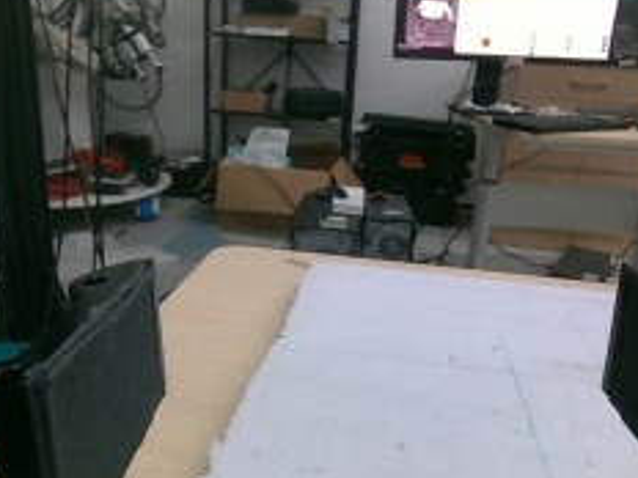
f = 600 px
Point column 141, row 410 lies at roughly 89 mm from the camera.
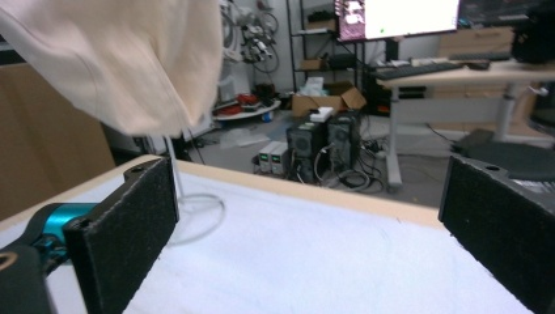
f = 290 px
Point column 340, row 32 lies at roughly 1665 mm from the camera.
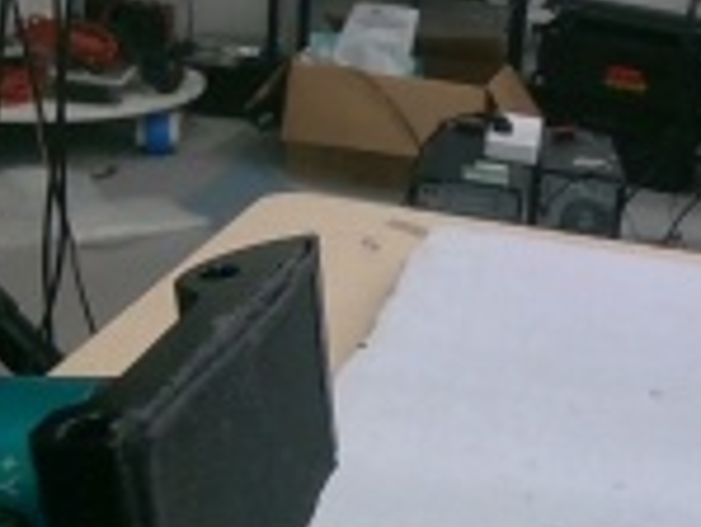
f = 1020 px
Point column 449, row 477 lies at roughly 283 mm from the camera.
